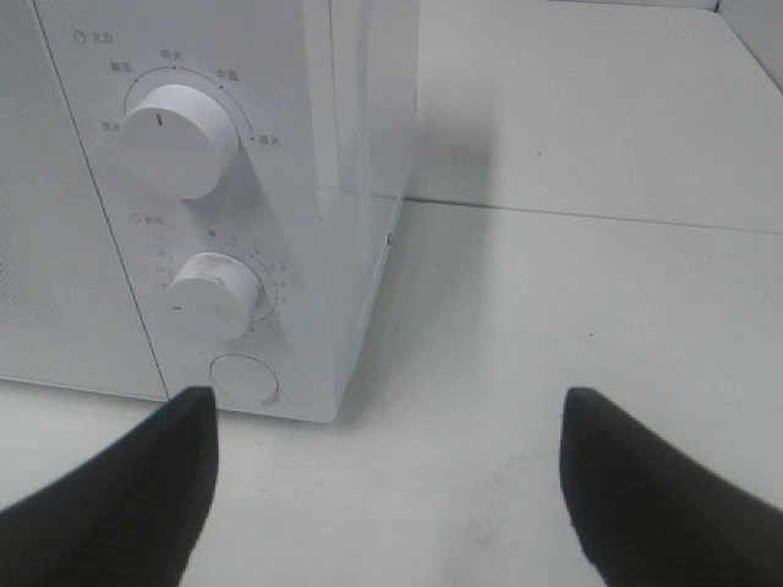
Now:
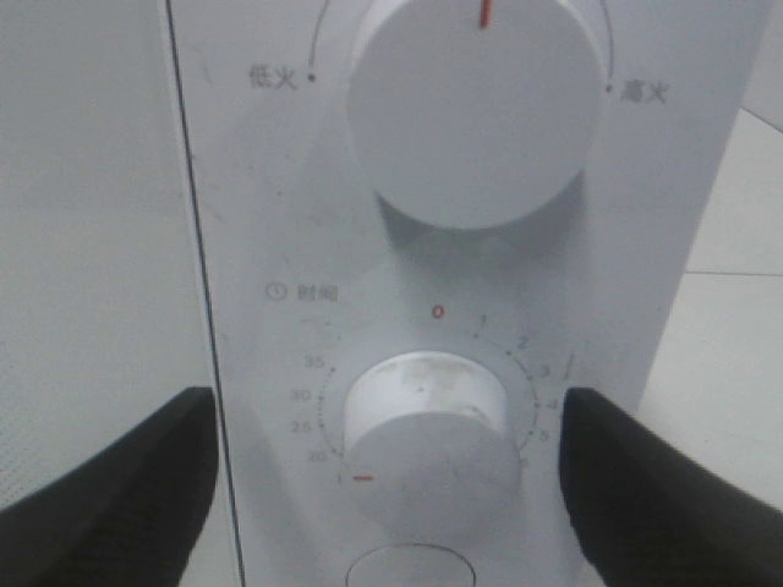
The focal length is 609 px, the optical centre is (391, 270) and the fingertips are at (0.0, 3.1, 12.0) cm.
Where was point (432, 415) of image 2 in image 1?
[196, 279]
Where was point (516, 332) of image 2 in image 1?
[252, 245]
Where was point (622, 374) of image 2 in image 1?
[310, 270]
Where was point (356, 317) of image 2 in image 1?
[175, 233]
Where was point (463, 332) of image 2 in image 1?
[226, 243]
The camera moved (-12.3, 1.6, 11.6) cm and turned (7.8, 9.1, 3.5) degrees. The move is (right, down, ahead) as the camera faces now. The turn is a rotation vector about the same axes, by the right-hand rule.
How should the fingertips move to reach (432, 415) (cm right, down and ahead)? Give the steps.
Same point in image 1: (196, 279)
Lens distortion: small
Corrected for the turn = (196, 279) rotated by (-7.8, -9.1, -3.5) degrees = (83, 382)
Parallax in x = 83 − 432 = -349 px
Pixels from centre = 83 − 391 = -308 px
Depth = (focal length × move right − pixels from centre × move ahead) ÷ parallax = (609 × (-12.3) − (-308) × 11.6) ÷ (-349) = (-7490.7 − (-3572.8)) ÷ (-349) = -3917.9 ÷ (-349) = 11.2 cm
Right of the camera = (x − centre x) × depth ÷ focal length = (432 − 391) × 11.2 ÷ 609 = 0.8 cm
Down from the camera = (y − centre y) × depth ÷ focal length = (415 − 270) × 11.2 ÷ 609 = 2.7 cm
From the fingertips = (right, down, depth) − fingertips = (0.8, 2.7, 11.2) − (0.0, 3.1, 12.0) = (0.8, -0.4, -0.8) cm
Between the fingers? yes
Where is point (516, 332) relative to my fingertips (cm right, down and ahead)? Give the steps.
Same point in image 1: (252, 245)
Lens distortion: small
Corrected for the turn = (252, 245) rotated by (-7.8, -9.1, -3.5) degrees = (146, 341)
Parallax in x = 146 − 516 = -370 px
Pixels from centre = 146 − 391 = -245 px
Depth = (focal length × move right − pixels from centre × move ahead) ÷ parallax = (609 × (-12.3) − (-245) × 11.6) ÷ (-370) = (-7490.7 − (-2842)) ÷ (-370) = -4648.7 ÷ (-370) = 12.6 cm
Right of the camera = (x − centre x) × depth ÷ focal length = (516 − 391) × 12.6 ÷ 609 = 2.6 cm
Down from the camera = (y − centre y) × depth ÷ focal length = (332 − 270) × 12.6 ÷ 609 = 1.3 cm
From the fingertips = (right, down, depth) − fingertips = (2.6, 1.3, 12.6) − (0.0, 3.1, 12.0) = (2.6, -1.8, 0.6) cm
Between the fingers? maybe
